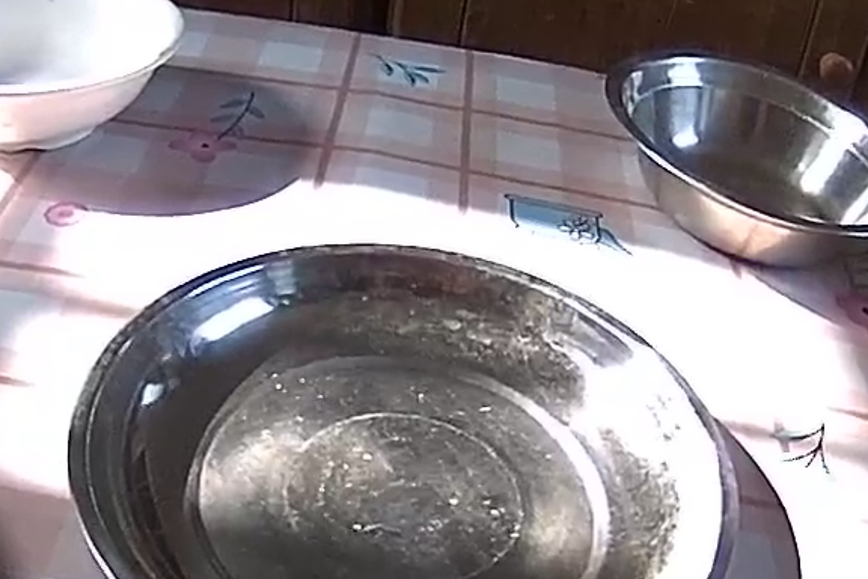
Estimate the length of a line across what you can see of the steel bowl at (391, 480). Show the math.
Actual size ≈ 21.1 cm
Opposite edges: (71, 437), (732, 531)
Size in the image = sqrt((732 - 71)^2 + (531 - 437)^2) = 668 px
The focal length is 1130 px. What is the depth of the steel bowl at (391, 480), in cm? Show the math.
Distance = focal length * actual size / size in the image = 1130 * 21.1 / 668 = 35.7 cm
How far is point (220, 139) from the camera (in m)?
0.55
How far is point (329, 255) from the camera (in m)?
0.43
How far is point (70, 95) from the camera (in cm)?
47.4
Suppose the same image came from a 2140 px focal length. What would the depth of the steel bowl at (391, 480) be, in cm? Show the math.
Distance = focal length * actual size / size in the image = 2140 * 21.1 / 668 = 67.6 cm
